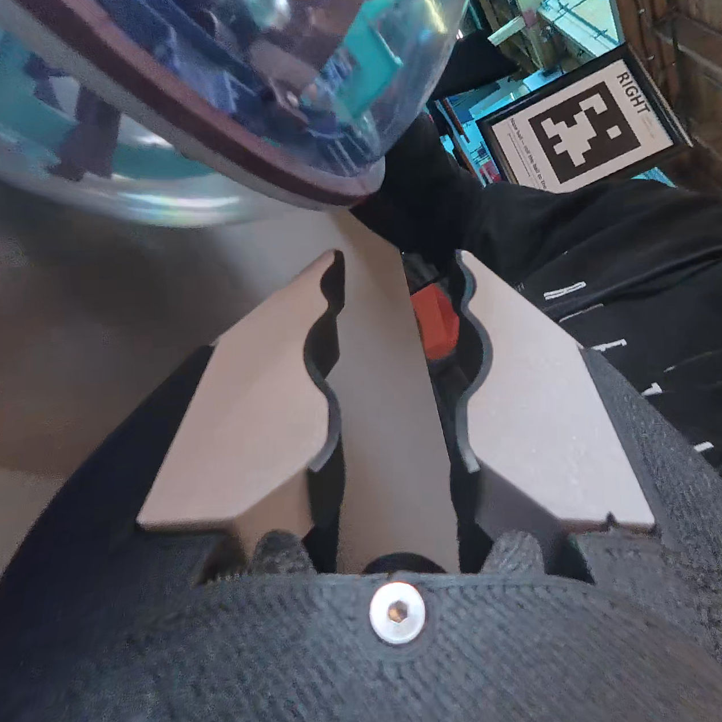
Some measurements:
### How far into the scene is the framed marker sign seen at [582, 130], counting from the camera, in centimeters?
Roughly 77.5 cm.

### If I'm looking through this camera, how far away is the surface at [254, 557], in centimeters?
Roughly 7.1 cm.

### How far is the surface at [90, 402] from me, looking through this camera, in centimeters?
Roughly 13.1 cm.

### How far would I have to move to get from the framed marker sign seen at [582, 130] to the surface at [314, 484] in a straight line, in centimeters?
Roughly 93.7 cm.

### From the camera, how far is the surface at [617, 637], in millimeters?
Roughly 51 mm.

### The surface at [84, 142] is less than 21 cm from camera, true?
Yes.

